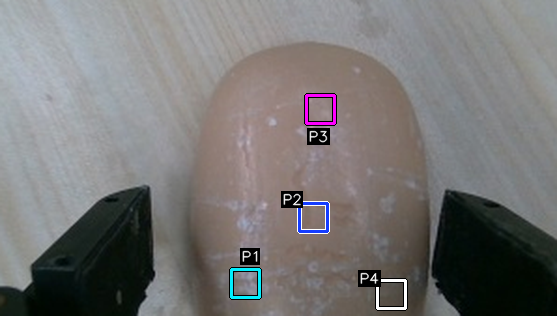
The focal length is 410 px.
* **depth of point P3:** 4 inches
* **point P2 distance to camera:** 3 inches
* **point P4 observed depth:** 4 inches
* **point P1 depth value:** 3 inches
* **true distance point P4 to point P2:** 1 inch
